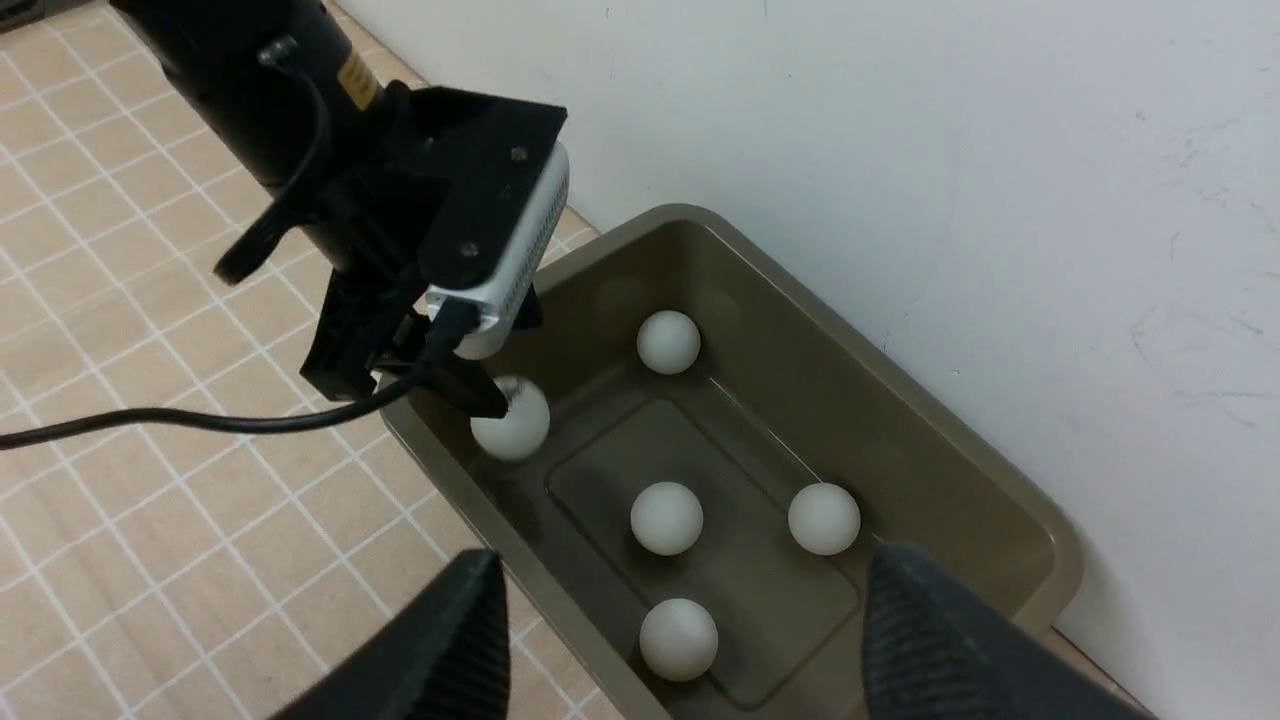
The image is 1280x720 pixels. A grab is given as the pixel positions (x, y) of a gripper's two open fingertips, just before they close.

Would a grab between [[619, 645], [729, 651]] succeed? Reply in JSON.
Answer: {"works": true}

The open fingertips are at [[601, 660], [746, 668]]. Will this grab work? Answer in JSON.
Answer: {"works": true}

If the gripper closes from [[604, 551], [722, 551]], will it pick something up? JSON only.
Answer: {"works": true}

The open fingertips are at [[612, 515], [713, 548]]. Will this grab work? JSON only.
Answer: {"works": true}

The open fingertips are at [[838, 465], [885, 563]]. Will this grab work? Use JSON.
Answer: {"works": false, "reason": "slips"}

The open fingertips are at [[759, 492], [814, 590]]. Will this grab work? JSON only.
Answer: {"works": false, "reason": "slips"}

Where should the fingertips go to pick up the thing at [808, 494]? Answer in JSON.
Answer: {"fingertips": [[781, 470], [857, 591]]}

